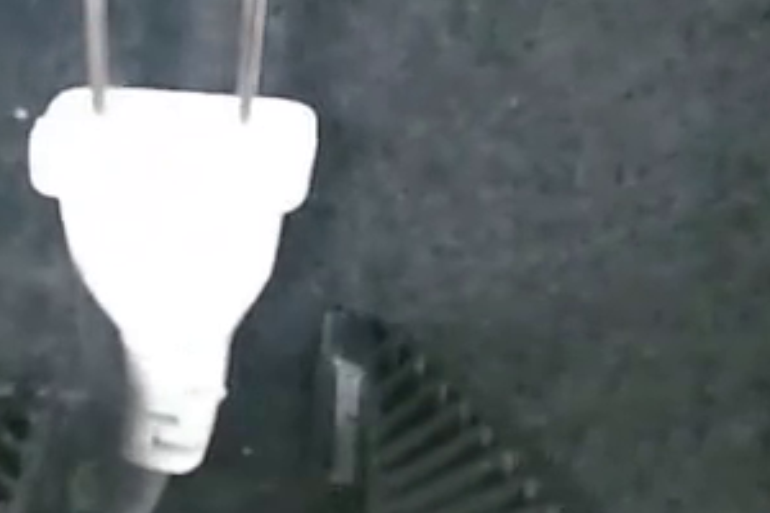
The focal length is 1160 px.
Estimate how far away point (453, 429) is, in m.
0.11
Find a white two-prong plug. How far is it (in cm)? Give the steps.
Pixel: (173, 188)
Endpoints: (31, 159), (277, 241)
Span in the image = √((277 - 31)² + (241 - 159)²) = 259 px
Real span ≈ 2.3 cm
Depth = focal length · real span / span in the image = 1160 · 2.3 / 259 = 10.3 cm
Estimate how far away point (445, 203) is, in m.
0.11
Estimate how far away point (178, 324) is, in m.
0.11
